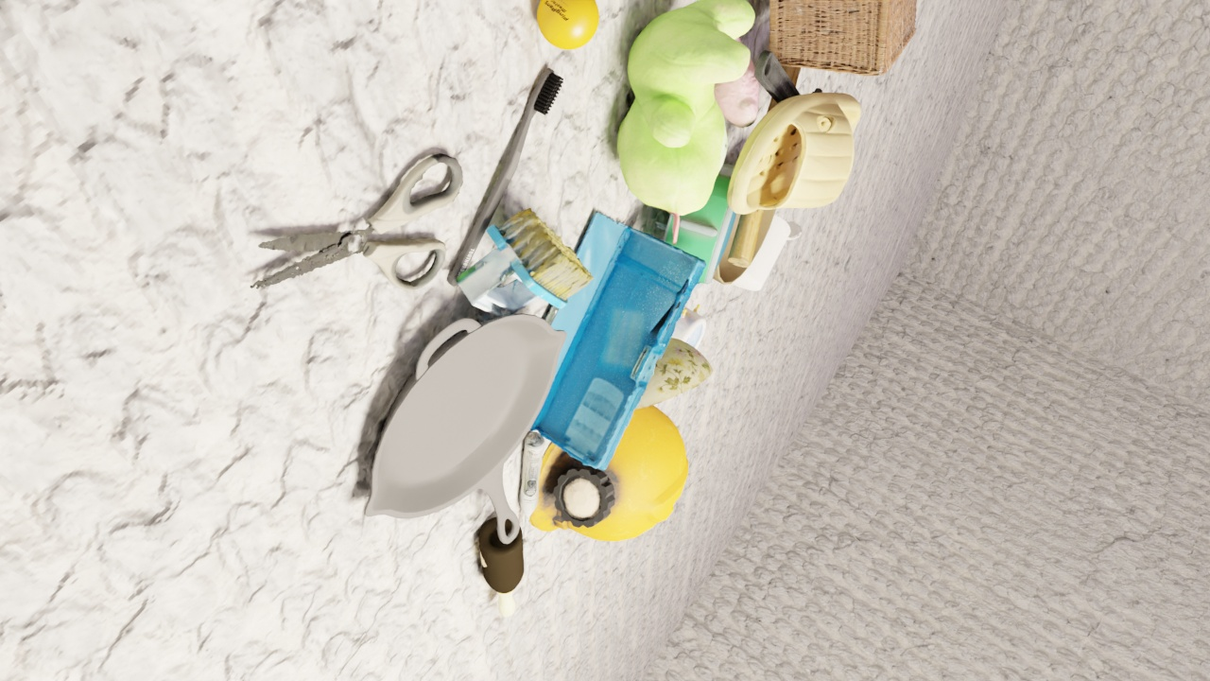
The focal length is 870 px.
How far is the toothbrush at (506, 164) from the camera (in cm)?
61.4
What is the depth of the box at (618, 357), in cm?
82.0
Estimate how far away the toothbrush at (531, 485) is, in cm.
94.6
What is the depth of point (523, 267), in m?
0.644
